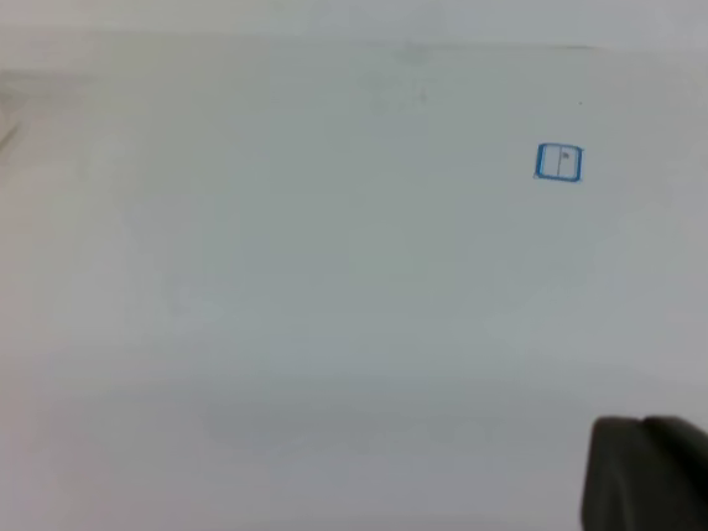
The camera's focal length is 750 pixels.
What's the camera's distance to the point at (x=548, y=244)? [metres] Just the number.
0.415
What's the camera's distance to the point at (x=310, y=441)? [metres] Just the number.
0.310
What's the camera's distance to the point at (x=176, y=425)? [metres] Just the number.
0.311
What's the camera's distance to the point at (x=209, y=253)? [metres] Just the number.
0.391
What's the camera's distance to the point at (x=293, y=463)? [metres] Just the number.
0.302
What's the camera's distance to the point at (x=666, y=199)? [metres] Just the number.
0.451
